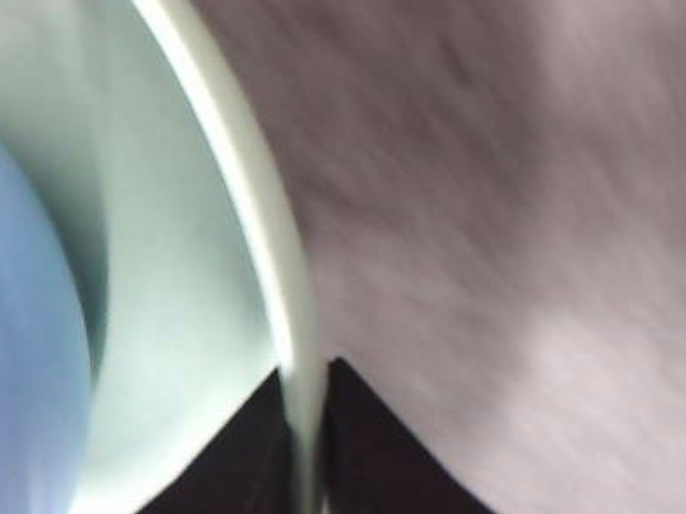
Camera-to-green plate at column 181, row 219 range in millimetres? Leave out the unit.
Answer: 142
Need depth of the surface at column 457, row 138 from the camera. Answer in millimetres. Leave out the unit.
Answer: 138
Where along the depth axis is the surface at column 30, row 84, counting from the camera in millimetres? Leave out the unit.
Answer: 149
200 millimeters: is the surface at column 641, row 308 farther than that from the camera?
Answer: no
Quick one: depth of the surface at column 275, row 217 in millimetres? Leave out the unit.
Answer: 102
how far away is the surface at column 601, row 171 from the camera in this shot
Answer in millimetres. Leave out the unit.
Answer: 128
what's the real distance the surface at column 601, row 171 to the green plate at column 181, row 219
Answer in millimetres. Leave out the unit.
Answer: 73
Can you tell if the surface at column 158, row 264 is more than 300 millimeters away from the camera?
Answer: no
